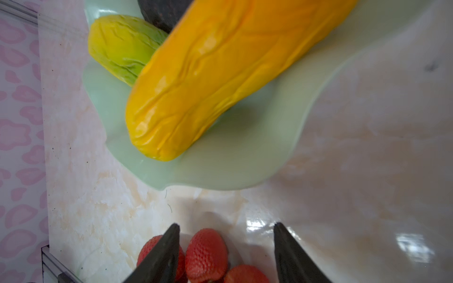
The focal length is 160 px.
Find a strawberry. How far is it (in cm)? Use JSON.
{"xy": [206, 255], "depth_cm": 12.4}
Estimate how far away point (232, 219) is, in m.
0.141
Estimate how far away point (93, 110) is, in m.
0.297
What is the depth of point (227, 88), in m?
0.072
